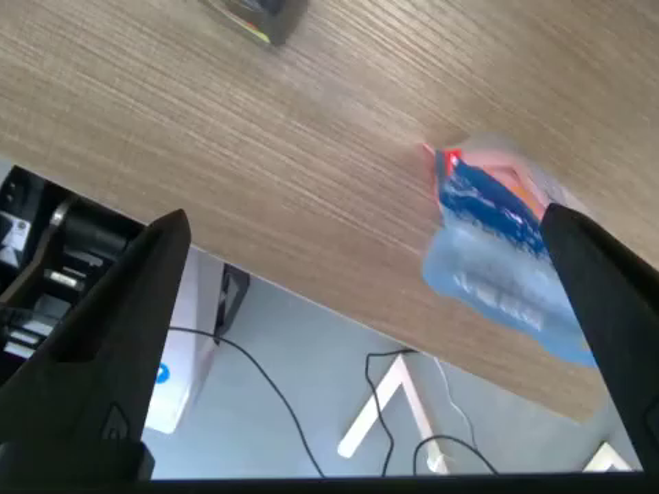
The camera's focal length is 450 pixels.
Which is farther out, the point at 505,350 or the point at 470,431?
the point at 470,431
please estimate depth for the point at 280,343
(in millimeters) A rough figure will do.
1179 millimetres from the camera.
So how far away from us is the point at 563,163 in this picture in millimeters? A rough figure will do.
297 millimetres.
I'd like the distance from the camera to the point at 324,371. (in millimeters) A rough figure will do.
About 1212 millimetres from the camera.
